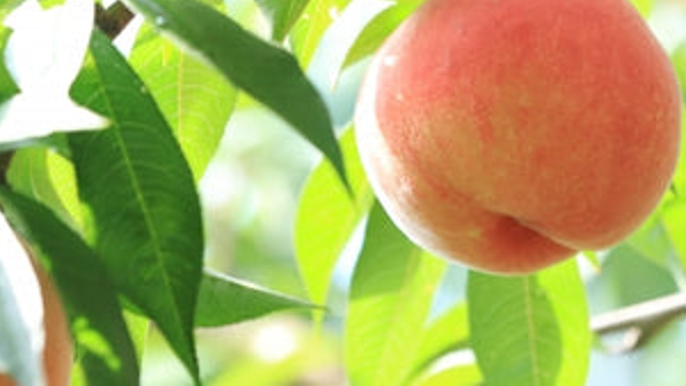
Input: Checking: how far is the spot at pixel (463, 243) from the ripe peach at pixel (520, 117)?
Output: Around 4.8 centimeters.
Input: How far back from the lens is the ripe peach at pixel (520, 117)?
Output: Around 82.8 centimeters.
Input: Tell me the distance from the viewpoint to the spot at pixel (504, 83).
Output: Around 83.3 centimeters.
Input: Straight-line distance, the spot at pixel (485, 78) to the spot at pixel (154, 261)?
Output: Around 10.7 centimeters.
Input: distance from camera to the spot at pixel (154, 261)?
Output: Around 78.9 centimeters.
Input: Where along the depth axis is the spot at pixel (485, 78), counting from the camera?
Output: Around 83.4 centimeters.
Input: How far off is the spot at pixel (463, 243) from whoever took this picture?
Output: Around 85.7 centimeters.
